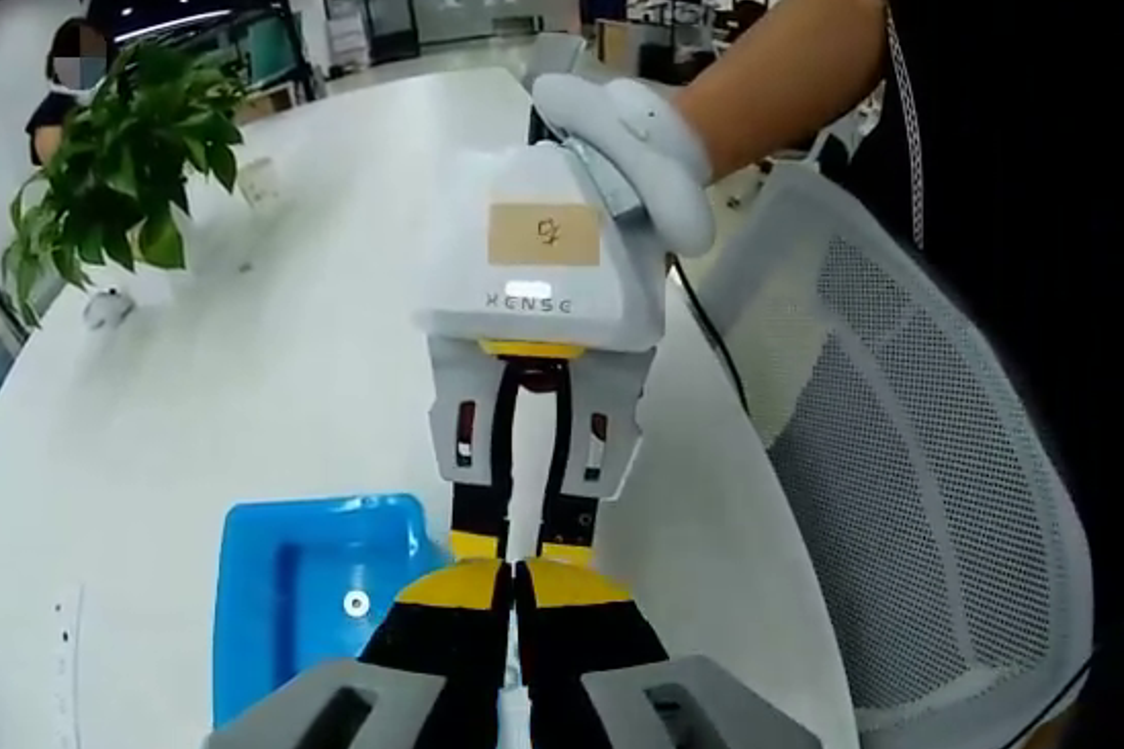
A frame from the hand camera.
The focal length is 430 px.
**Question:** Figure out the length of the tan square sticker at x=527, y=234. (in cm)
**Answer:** 2.4

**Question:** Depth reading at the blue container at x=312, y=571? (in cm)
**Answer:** 22.6

